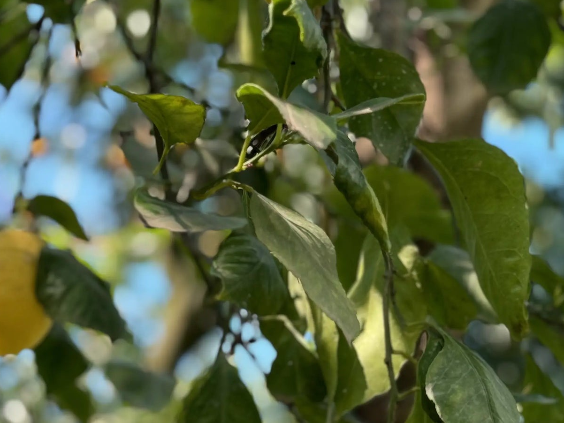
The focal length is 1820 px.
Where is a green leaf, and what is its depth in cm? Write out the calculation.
Pixel: (490, 221)
Edge pixels: (463, 140), (522, 333)
Size in the image = √((522 − 463)² + (333 − 140)²) = 202 px
Actual size ≈ 9.7 cm
Depth = focal length × actual size / size in the image = 1820 × 9.7 / 202 = 87.4 cm
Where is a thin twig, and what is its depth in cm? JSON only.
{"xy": [389, 344], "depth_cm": 83.2}
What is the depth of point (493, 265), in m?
0.872
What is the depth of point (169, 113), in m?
0.814
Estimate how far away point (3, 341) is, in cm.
112.0
